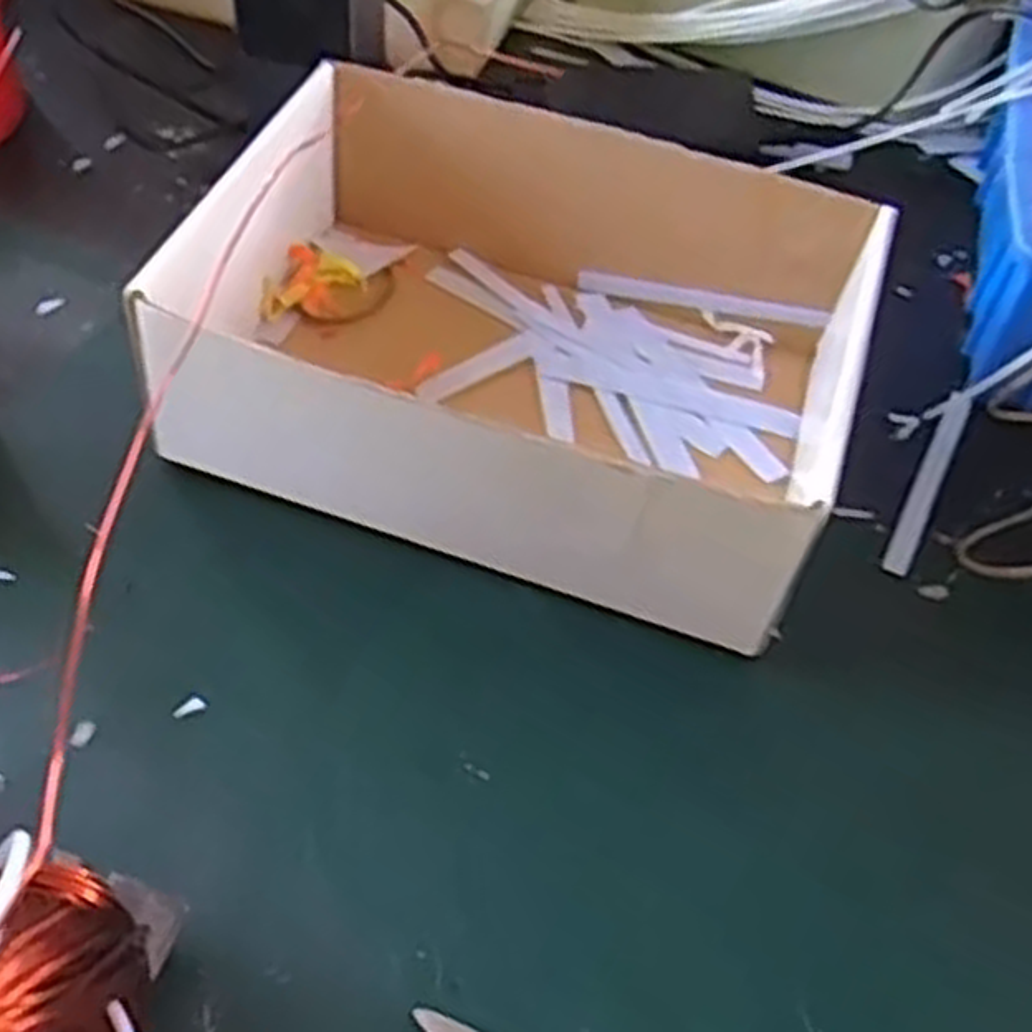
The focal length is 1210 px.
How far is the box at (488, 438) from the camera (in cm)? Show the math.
Edge pixels: (127, 283), (840, 488)
True size ≈ 28.7 cm
Apparent size = sqrt((840 - 127)^2 + (488 - 283)^2) = 742 px
Depth = focal length * true size / apparent size = 1210 * 28.7 / 742 = 46.8 cm
